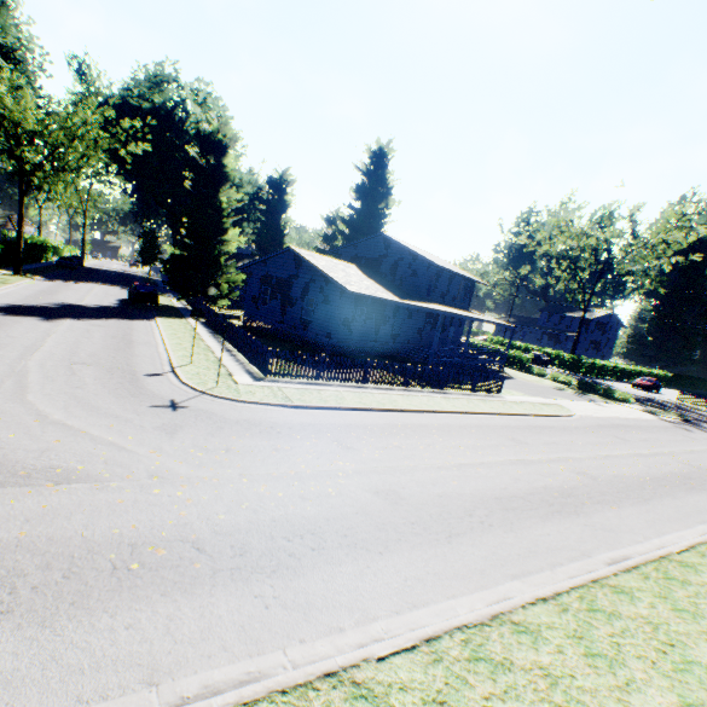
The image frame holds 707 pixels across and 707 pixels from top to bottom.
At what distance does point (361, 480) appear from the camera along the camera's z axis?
9.00 m

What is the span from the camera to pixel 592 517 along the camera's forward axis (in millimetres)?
9711

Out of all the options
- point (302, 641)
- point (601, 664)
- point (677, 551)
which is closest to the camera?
point (302, 641)

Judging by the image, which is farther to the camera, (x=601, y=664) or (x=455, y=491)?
(x=455, y=491)

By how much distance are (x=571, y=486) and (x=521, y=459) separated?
1693 millimetres

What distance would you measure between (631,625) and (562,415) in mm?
17207

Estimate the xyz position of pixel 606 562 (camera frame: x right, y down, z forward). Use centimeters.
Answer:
(505, 420, 782)

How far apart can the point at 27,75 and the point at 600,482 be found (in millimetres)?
57022

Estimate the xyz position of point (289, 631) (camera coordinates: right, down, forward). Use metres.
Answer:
(-0.79, 3.42, 4.66)

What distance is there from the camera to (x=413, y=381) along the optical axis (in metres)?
20.4

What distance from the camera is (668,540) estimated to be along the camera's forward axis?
9.38m

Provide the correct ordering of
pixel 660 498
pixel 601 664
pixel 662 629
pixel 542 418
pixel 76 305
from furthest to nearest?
pixel 76 305 → pixel 542 418 → pixel 660 498 → pixel 662 629 → pixel 601 664

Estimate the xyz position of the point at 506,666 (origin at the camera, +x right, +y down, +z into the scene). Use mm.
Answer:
(1884, 3856, 4732)

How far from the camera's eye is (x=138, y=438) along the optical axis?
864 centimetres

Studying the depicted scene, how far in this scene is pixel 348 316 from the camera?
26617 mm

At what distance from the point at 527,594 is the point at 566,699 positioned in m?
1.72

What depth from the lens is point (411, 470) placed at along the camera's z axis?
10145mm

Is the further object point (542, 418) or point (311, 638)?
point (542, 418)

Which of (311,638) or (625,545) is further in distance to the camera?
(625,545)

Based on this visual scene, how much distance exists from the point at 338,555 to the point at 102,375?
1038 centimetres

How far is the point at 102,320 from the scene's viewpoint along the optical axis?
2122 cm

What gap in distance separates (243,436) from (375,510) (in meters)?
4.07

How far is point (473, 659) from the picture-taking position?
4.72m
